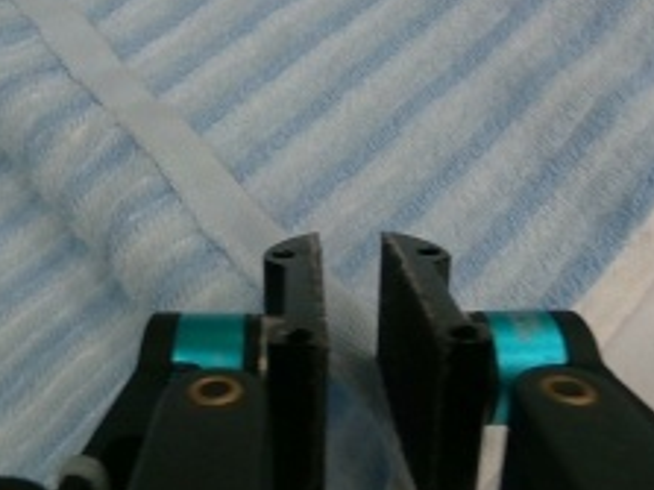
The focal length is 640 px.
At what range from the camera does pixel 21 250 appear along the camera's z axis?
0.493 ft

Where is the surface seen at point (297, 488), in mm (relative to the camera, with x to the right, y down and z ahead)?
(-4, 30, 77)

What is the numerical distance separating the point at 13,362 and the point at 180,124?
7.3 cm

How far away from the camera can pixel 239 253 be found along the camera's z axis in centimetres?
13.2

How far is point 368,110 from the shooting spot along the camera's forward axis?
0.559ft

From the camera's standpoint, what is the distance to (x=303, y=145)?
0.541 ft

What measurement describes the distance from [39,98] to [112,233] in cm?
5.1

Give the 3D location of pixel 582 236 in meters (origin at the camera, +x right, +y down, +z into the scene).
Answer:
(0.057, -0.002, 0.148)

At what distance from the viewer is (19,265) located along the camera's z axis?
0.487ft

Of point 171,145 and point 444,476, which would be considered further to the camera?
point 171,145

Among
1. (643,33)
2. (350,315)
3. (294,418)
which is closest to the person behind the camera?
(294,418)

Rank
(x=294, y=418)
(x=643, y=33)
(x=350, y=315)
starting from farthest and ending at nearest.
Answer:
(x=643, y=33)
(x=350, y=315)
(x=294, y=418)

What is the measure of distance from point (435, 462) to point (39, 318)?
10.2 cm

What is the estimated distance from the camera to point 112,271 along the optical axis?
0.144 metres

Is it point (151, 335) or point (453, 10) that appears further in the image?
point (453, 10)

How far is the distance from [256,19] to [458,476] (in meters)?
0.152

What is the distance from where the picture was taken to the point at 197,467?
5.4 centimetres

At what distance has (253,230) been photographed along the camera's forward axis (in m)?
0.140

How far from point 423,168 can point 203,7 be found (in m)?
0.088

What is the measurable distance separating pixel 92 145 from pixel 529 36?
12.2 cm

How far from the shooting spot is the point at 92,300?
14.3 cm

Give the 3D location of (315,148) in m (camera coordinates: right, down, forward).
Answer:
(-0.003, -0.025, 0.164)
